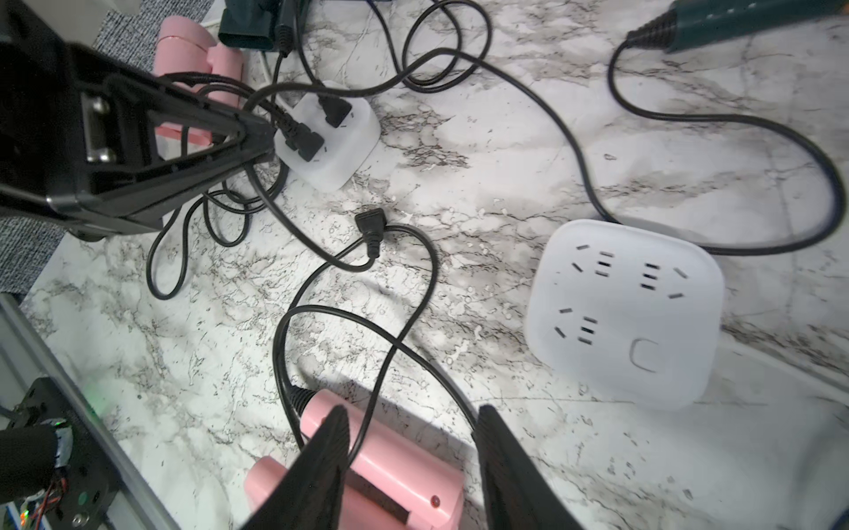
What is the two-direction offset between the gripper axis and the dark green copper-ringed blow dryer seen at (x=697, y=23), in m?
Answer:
right by 0.212, then up by 0.135
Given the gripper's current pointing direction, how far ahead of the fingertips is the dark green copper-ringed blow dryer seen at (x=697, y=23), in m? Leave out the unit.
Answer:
0.213
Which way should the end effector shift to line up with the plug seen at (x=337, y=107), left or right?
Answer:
left
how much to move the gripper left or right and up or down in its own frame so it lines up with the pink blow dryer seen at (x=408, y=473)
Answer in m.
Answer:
left by 0.004, then down by 0.115
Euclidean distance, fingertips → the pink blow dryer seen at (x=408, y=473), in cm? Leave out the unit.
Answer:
12.6
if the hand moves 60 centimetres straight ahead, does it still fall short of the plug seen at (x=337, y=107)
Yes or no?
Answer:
No
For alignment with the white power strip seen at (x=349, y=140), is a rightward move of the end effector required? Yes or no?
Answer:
No
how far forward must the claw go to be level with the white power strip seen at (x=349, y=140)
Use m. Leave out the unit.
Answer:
0.248
